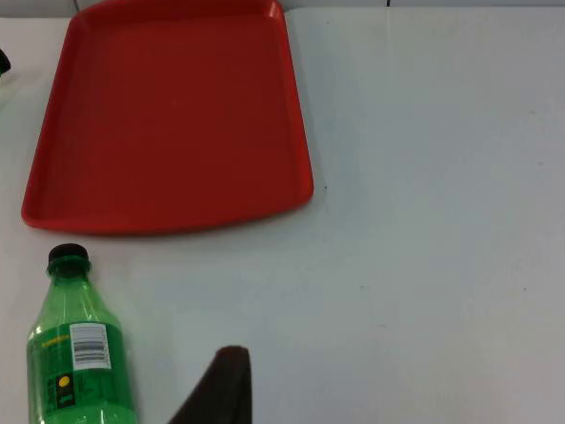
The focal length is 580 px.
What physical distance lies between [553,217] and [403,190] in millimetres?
126

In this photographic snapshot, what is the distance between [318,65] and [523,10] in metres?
0.270

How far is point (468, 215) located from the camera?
1.663 ft

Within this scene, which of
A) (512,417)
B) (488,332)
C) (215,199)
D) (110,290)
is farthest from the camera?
(215,199)

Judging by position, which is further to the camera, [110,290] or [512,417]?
[110,290]

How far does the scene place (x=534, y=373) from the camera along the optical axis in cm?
40.9

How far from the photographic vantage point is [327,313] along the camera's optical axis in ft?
1.460

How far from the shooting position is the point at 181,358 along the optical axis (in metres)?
0.424

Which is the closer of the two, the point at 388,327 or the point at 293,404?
the point at 293,404

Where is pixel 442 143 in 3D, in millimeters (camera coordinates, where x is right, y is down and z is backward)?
(155, -67, -569)

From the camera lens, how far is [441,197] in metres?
0.522

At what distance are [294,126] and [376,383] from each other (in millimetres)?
275

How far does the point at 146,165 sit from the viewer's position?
0.558m

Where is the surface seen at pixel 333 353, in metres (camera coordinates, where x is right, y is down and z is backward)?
(0.038, 0.104, -0.423)

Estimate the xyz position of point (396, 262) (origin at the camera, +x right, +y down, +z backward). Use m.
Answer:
(0.094, 0.041, -0.476)

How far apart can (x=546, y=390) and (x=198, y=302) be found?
258 millimetres

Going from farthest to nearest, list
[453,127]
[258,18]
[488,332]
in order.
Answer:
[258,18] > [453,127] > [488,332]

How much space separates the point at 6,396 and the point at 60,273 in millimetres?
93

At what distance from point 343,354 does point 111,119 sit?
35.0 cm

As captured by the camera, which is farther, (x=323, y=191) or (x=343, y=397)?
(x=323, y=191)

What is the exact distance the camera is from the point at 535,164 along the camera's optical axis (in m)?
0.546

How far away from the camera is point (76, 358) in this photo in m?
0.370

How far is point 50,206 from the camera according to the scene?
0.526 metres
